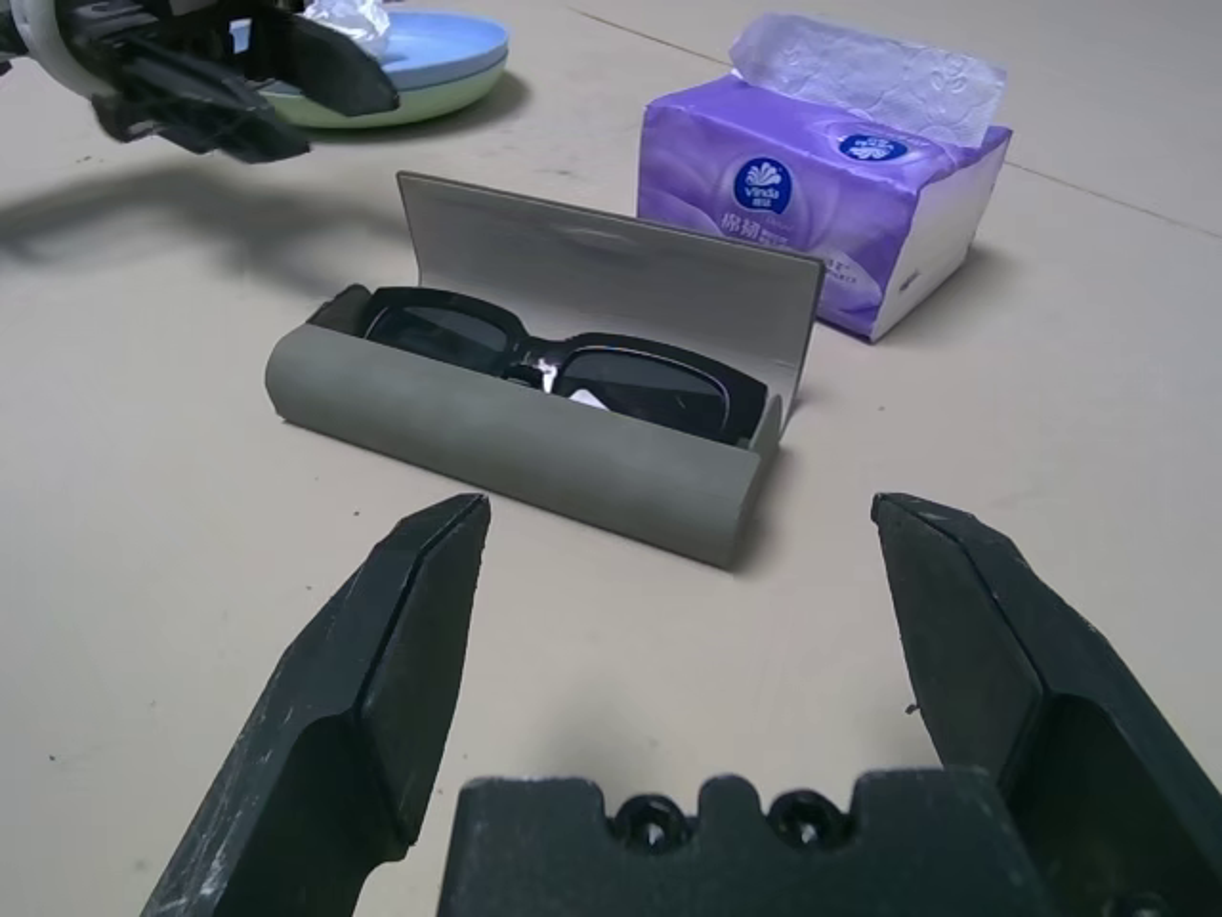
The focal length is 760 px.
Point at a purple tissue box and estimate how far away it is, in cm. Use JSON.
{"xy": [749, 163], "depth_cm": 28.4}
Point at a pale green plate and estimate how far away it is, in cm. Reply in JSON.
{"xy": [426, 104], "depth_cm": 43.2}
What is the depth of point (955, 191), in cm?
27.2
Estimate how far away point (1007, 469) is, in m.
0.239
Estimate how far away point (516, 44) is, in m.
0.607
